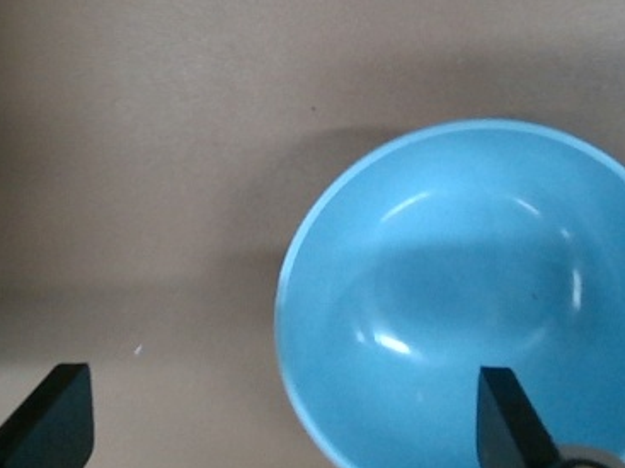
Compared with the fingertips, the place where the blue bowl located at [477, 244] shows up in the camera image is higher.
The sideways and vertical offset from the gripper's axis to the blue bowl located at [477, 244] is 6.8cm to the right and 2.1cm up.
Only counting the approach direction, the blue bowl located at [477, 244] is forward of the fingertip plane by 8.9cm.
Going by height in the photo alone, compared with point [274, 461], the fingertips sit higher.
